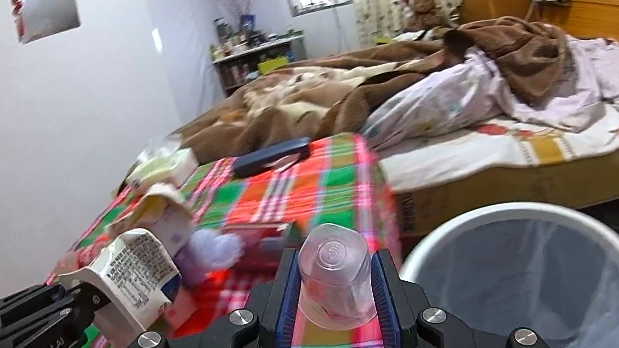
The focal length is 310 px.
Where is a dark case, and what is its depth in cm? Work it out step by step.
Pixel: (271, 154)
Endpoints: (232, 171), (309, 143)
Apparent span = √((309 − 232)² + (171 − 143)²) = 82 px
Actual span ≈ 14.5 cm
Depth = focal length × actual span ÷ apparent span = 310 × 14.5 ÷ 82 = 54.8 cm
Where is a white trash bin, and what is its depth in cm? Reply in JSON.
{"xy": [563, 221], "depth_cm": 25.6}
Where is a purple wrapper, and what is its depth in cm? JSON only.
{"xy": [215, 251], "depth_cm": 22.7}
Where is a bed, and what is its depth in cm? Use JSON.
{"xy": [513, 131], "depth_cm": 69.2}
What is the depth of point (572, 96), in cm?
70.5
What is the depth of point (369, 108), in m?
0.720
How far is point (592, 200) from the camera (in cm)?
57.6
